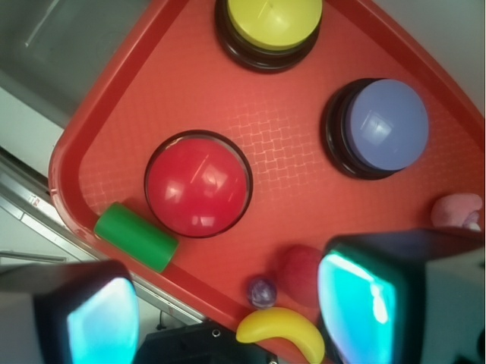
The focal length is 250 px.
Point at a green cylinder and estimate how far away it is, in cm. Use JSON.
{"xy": [120, 227], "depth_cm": 18.0}
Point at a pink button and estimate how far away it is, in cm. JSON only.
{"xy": [198, 176], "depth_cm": 16.7}
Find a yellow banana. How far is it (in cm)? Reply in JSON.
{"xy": [276, 321], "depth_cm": 19.7}
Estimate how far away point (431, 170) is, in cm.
22.3
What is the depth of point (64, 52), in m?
0.20
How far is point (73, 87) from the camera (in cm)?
20.0
